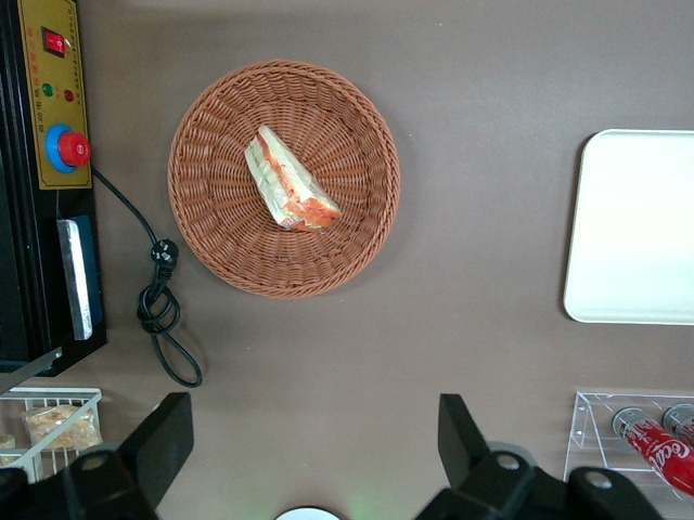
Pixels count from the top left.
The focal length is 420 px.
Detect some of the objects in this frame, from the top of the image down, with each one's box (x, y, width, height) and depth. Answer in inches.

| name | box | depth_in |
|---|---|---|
| brown wicker basket | [168, 61, 232, 237] | 21.4 |
| wrapped sandwich | [245, 126, 97, 105] | 17.9 |
| white tray | [564, 130, 130, 195] | 22.8 |
| white wire basket | [0, 387, 102, 96] | 26.1 |
| clear acrylic bin | [564, 392, 130, 128] | 25.3 |
| packaged bread | [24, 404, 79, 47] | 24.4 |
| red soda can | [613, 407, 81, 89] | 21.3 |

